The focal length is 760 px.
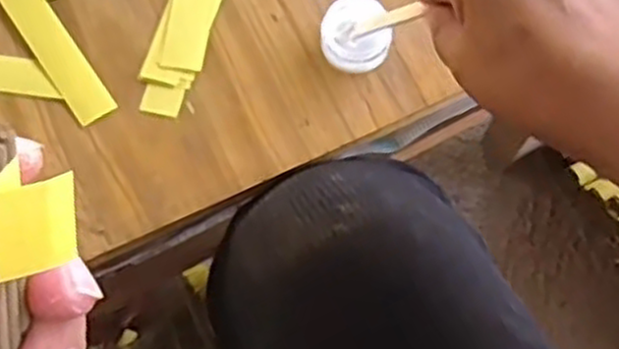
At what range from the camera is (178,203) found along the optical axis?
0.385 m

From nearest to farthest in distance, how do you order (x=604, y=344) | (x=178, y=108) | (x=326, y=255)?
(x=326, y=255)
(x=178, y=108)
(x=604, y=344)

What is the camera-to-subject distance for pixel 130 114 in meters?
0.398

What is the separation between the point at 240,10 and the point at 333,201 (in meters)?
0.129

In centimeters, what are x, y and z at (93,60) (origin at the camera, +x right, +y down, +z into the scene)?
(-11.3, -6.0, 40.4)

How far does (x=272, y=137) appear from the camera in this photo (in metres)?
0.395

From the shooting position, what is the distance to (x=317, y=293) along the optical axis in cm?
34.4

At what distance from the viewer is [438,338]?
1.121 ft

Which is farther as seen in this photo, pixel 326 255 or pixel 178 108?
pixel 178 108

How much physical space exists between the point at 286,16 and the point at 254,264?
0.464 feet

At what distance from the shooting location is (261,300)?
1.165 ft

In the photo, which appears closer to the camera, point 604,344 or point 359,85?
point 359,85

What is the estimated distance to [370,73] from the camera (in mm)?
408

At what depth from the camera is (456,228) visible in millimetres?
371

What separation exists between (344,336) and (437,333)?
4.1cm

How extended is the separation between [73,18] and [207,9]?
72 mm

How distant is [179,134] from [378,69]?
0.363 ft

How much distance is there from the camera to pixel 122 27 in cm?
41.2

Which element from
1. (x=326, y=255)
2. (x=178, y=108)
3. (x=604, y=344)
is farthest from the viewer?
(x=604, y=344)

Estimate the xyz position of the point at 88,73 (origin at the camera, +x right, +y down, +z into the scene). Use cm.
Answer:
(-11.5, -5.3, 40.2)

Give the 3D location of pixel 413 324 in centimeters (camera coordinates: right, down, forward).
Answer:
(4.6, 6.5, 34.2)

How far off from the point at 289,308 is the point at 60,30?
0.633 feet

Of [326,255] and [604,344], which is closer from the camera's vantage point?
[326,255]
